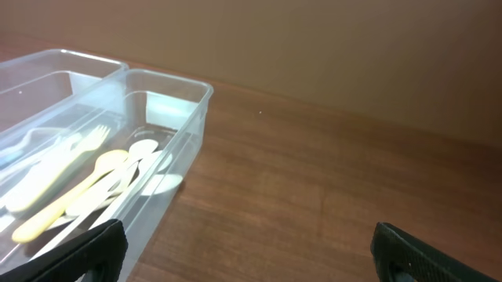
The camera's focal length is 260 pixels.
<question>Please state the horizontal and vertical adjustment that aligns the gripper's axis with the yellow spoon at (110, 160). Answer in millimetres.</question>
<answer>Left by 185mm / down by 93mm.</answer>
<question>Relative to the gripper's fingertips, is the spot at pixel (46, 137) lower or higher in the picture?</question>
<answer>Higher.</answer>
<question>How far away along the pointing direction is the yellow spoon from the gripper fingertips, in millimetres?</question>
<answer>222mm.</answer>
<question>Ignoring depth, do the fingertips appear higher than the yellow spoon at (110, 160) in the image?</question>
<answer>No.</answer>
